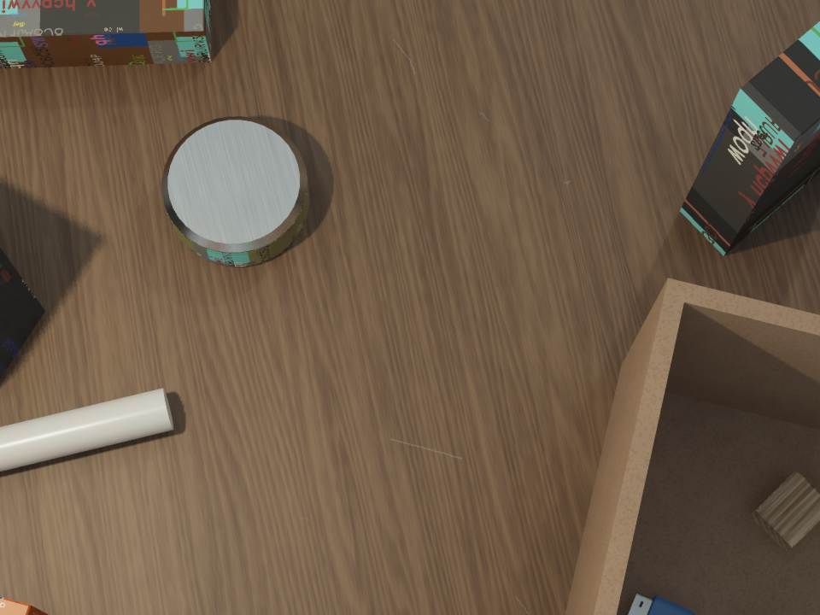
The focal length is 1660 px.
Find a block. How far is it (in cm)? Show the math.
Location: (789, 511)
Opposite edges: (768, 534), (814, 488)
Span in pixels = √((814 - 768)² + (534 - 488)²) = 65 px
True span ≈ 3.6 cm
Depth = focal length × true span / span in pixels = 1660 × 3.6 / 65 = 91.9 cm
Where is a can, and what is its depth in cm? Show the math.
Location: (236, 190)
Opposite edges: (212, 120), (260, 262)
Span in pixels = √((260 - 212)² + (262 - 120)²) = 150 px
True span ≈ 8.8 cm
Depth = focal length × true span / span in pixels = 1660 × 8.8 / 150 = 97.4 cm
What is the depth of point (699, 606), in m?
0.934
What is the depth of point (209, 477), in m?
0.954
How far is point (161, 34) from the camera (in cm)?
98.7
